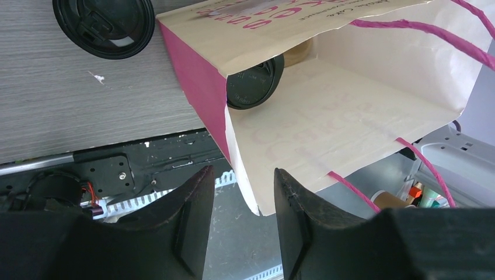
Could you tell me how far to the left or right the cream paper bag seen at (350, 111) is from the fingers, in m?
0.112 meters to the right
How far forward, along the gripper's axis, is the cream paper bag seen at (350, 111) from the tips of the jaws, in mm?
115 millimeters
